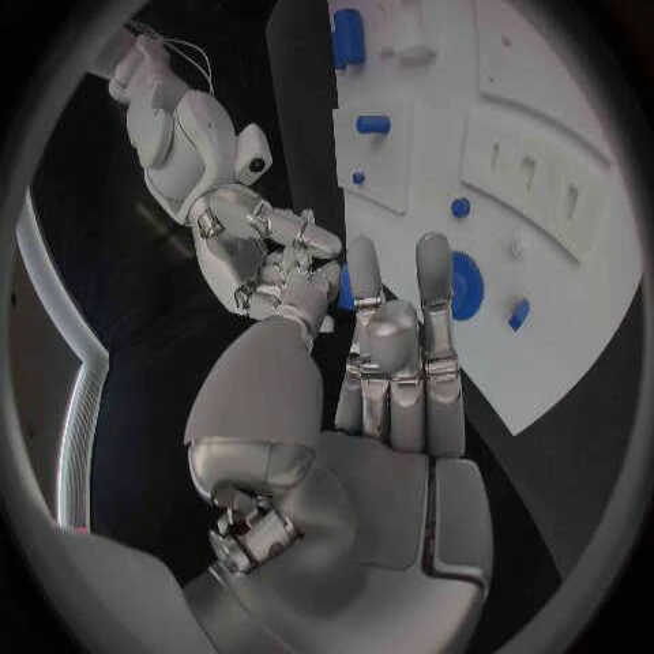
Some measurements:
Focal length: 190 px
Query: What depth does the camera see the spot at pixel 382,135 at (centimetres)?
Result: 16.6
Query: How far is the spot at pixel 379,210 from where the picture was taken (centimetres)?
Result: 24.5
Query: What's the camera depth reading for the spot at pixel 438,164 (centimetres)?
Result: 13.7
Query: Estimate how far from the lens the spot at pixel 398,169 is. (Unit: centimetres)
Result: 17.2
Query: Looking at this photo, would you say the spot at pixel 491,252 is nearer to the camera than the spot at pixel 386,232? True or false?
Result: true
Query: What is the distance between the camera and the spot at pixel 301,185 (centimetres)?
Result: 47.9
